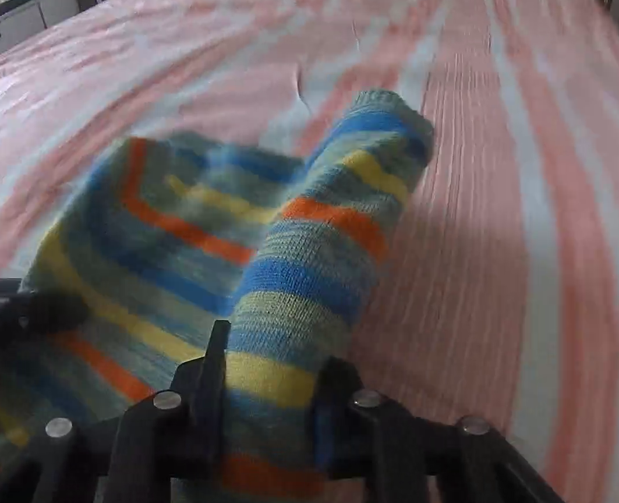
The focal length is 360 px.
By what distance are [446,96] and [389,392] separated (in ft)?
0.928

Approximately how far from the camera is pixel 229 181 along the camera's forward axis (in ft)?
0.683

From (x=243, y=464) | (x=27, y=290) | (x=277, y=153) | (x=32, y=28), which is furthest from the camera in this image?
(x=32, y=28)

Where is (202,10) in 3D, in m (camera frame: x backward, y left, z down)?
(-0.516, 0.177, -0.431)

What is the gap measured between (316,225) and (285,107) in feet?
0.691

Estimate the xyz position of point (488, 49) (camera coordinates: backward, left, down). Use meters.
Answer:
(-0.426, -0.276, -0.291)

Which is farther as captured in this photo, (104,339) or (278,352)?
(104,339)

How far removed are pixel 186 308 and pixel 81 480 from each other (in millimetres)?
107

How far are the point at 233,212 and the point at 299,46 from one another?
0.289m

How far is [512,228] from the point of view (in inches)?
8.01

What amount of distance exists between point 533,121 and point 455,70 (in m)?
0.117

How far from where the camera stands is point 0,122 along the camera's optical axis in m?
0.299

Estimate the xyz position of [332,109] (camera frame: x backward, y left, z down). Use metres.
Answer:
(-0.282, -0.021, -0.117)

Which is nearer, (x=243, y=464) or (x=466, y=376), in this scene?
(x=243, y=464)

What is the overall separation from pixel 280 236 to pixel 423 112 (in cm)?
24.0

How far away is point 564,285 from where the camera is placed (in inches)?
6.84

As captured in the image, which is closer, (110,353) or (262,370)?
(262,370)

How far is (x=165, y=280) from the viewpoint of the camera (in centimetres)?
16.6

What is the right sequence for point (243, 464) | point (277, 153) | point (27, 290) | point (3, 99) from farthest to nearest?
point (3, 99), point (277, 153), point (27, 290), point (243, 464)

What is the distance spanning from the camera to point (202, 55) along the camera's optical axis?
36.4cm

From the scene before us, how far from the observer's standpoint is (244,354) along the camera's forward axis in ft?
0.296

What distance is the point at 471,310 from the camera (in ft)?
0.549

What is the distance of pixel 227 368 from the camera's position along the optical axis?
90 millimetres
